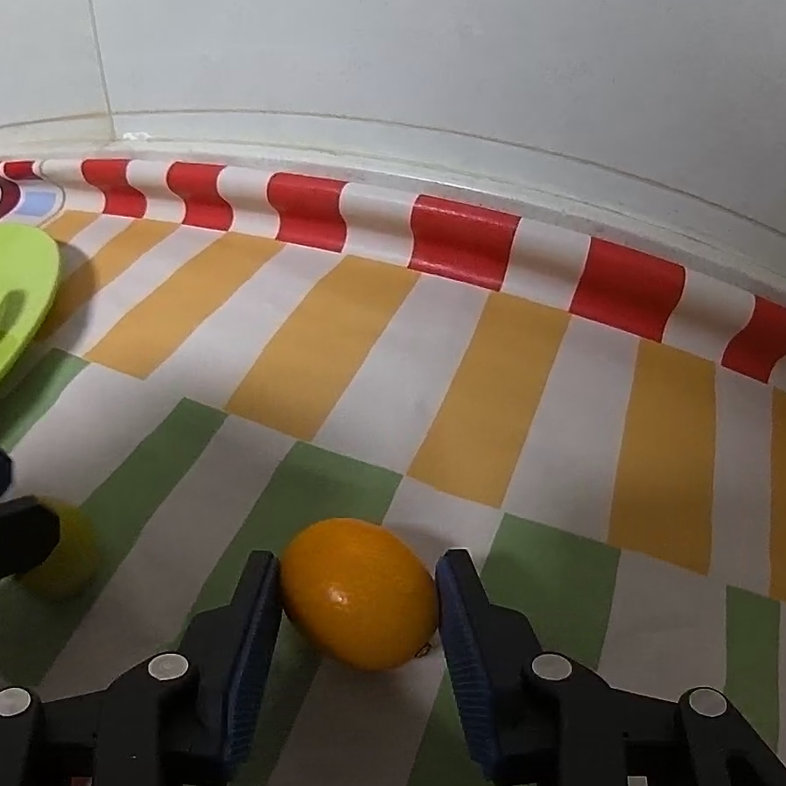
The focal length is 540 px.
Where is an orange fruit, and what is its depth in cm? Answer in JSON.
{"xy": [357, 590], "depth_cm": 10.8}
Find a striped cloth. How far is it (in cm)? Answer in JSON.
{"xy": [683, 522], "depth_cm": 15.1}
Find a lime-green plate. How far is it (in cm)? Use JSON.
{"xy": [17, 258], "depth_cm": 24.2}
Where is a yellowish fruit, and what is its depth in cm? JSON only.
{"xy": [70, 566], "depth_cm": 13.1}
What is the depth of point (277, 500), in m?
0.161
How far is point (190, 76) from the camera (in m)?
0.236
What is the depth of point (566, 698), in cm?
7.0
